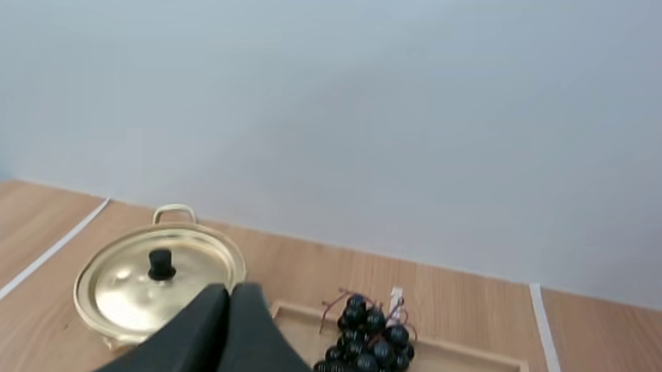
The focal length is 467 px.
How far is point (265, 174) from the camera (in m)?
0.620
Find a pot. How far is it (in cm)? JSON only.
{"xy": [138, 288], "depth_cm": 45.3}
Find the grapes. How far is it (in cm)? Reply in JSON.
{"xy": [369, 354], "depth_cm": 41.3}
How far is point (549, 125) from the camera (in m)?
0.481
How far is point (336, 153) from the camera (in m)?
0.573
